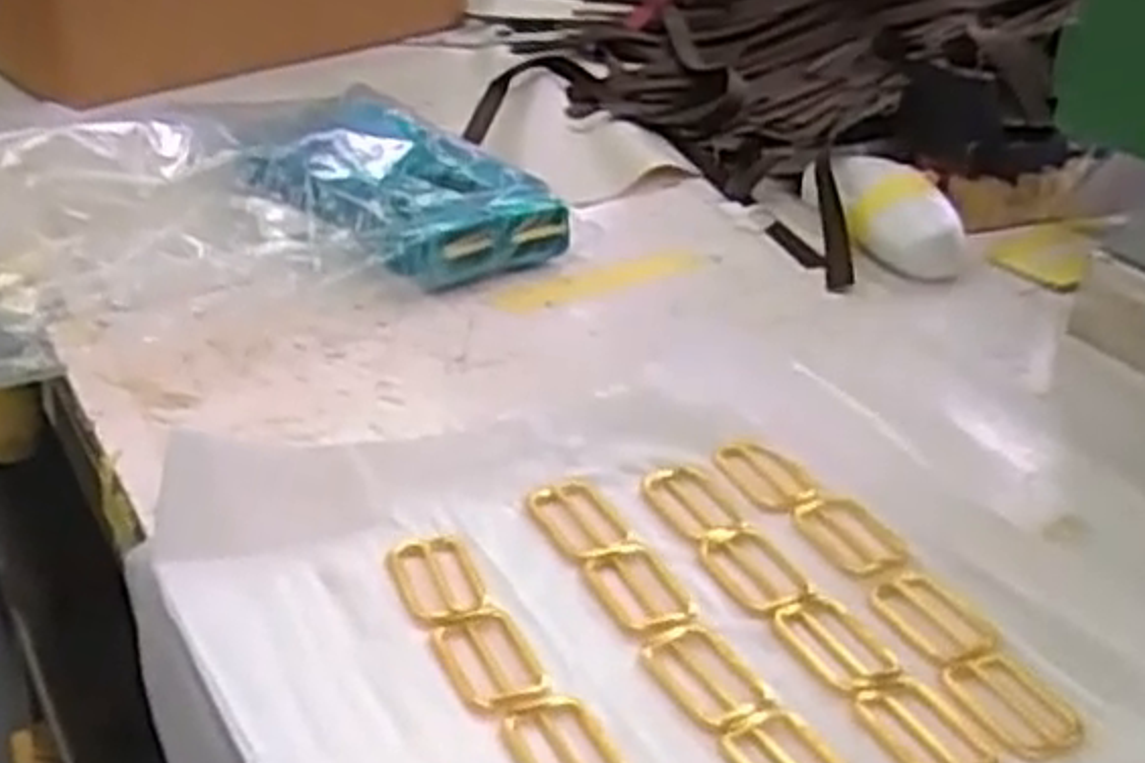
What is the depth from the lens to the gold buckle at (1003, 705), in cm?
46.3
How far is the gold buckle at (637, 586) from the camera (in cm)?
51.0
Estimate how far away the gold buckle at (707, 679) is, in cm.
47.6
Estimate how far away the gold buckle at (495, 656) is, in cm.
47.8
